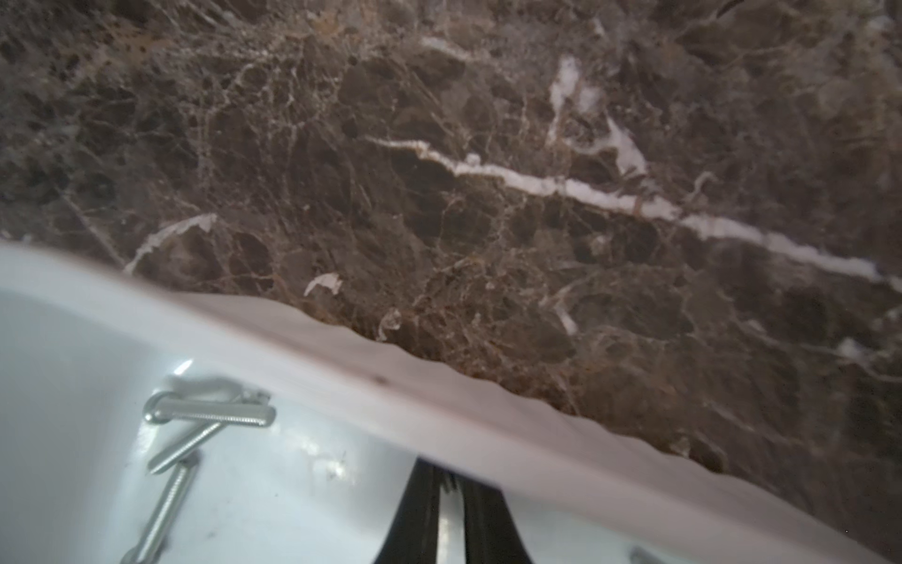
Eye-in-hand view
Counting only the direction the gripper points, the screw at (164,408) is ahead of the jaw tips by 7mm.
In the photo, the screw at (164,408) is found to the left of the gripper.
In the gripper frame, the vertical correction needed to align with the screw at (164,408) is 13mm up.
